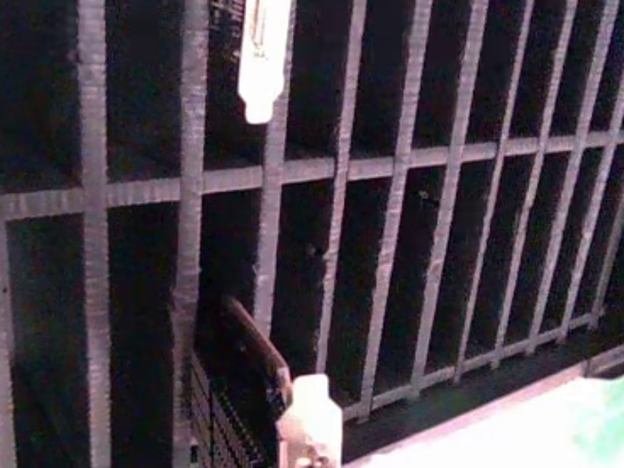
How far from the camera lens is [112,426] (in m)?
0.30

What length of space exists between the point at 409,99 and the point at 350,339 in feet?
0.42

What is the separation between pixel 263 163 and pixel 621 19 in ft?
0.90

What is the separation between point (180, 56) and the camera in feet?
0.79

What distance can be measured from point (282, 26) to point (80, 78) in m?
0.07

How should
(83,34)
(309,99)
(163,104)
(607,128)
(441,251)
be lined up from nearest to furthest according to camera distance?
(83,34), (163,104), (309,99), (441,251), (607,128)

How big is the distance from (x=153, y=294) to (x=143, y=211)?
0.04m

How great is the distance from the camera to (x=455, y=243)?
392mm

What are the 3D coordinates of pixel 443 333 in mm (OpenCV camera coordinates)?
(79, 60, 407)

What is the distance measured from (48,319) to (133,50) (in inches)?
4.55

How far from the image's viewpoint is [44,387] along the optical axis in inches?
11.35

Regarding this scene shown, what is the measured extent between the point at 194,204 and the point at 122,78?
0.195ft

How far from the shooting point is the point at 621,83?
432 millimetres

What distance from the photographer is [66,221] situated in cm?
24.1

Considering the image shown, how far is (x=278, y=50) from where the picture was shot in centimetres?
23.5

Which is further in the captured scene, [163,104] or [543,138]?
[543,138]

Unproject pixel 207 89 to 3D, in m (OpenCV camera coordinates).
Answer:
(-0.042, -0.058, 0.266)

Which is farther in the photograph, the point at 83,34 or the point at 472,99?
the point at 472,99

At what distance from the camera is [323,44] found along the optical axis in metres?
0.29

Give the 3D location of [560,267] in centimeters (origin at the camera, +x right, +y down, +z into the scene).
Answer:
(17.0, 2.3, 46.8)

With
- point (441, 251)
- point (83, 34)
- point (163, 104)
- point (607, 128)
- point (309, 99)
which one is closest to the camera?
point (83, 34)

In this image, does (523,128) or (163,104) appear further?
(523,128)

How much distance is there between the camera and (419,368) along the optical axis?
1.269 feet
